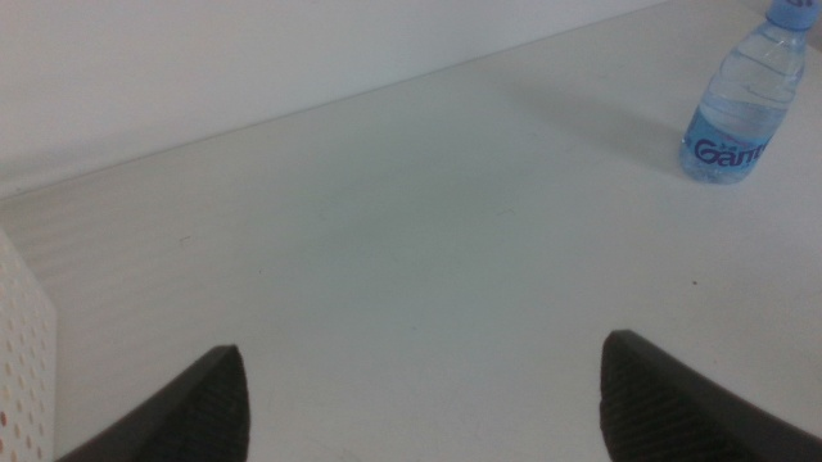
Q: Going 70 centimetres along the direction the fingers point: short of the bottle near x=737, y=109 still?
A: No
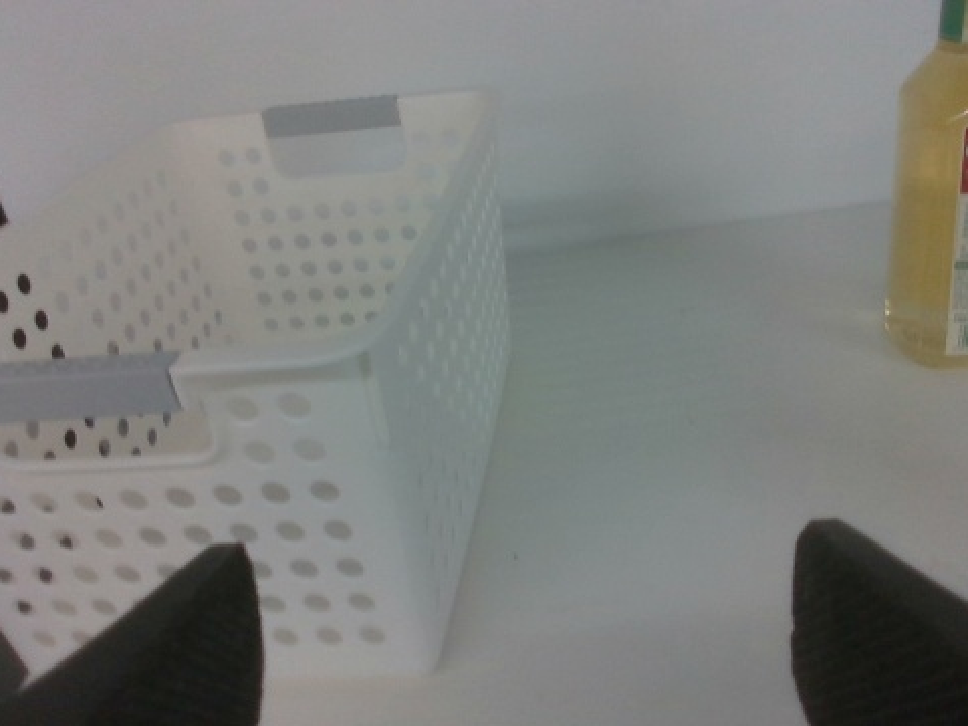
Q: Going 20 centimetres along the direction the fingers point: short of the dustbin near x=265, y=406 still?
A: No
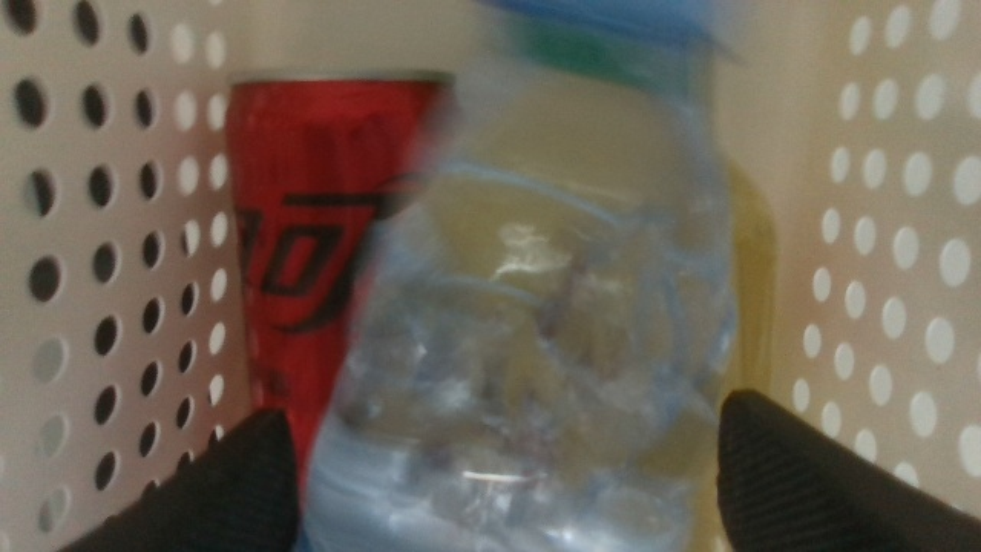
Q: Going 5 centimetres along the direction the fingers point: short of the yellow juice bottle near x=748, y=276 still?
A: Yes
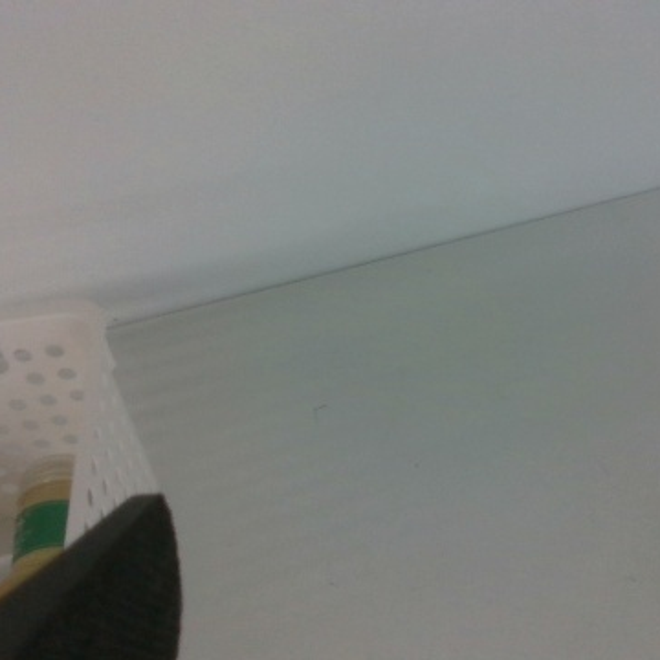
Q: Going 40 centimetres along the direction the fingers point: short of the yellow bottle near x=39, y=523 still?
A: No
